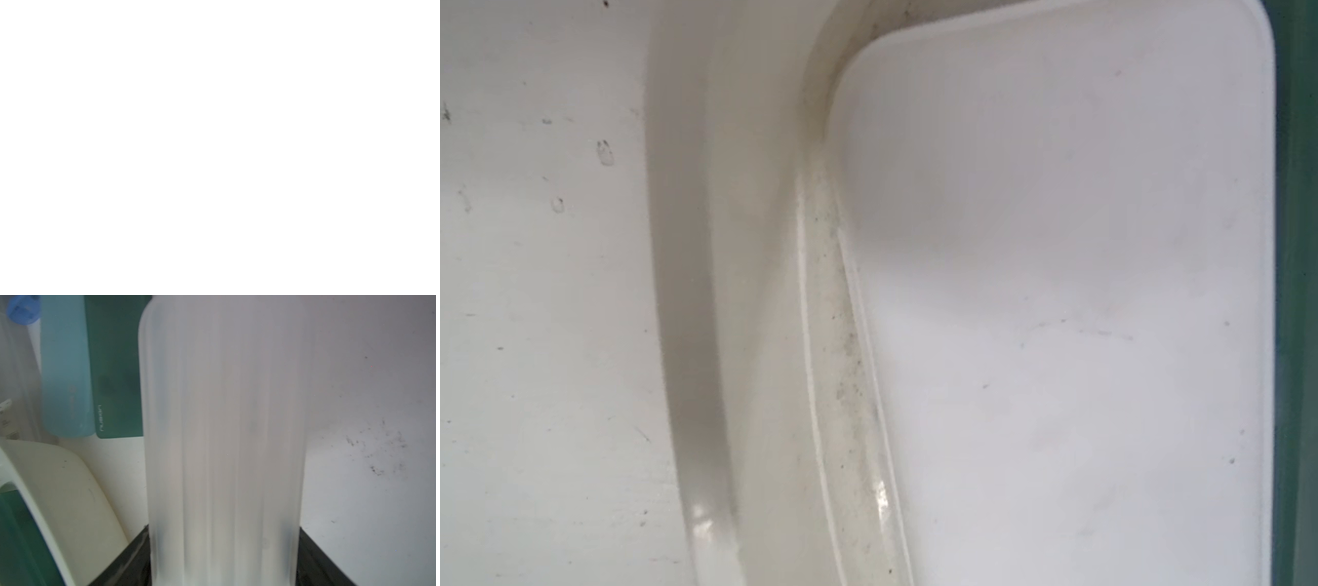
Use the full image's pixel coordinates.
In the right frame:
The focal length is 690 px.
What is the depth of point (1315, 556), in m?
0.173
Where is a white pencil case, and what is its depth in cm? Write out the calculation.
Location: (1056, 383)
Edge pixels: (877, 441), (1273, 374)
Apparent size = sqrt((1273 - 877)^2 + (441 - 374)^2) = 402 px
Actual size: about 9.1 cm
Distance = focal length * actual size / apparent size = 690 * 9.1 / 402 = 15.6 cm
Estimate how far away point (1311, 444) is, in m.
0.165
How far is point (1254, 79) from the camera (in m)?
0.137
